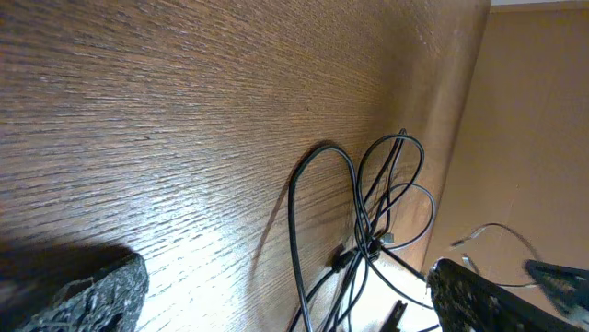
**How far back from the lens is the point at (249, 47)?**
Its depth is about 0.116 m.

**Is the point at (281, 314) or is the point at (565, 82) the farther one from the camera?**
Looks like the point at (565, 82).

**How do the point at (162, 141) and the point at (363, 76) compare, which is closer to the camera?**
The point at (162, 141) is closer to the camera.

